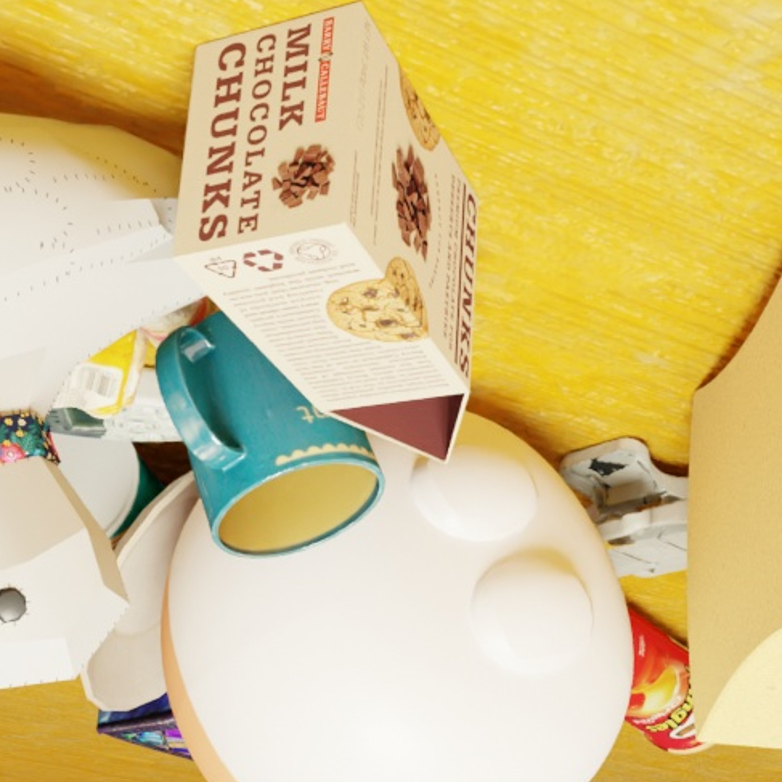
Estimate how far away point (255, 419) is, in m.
0.651
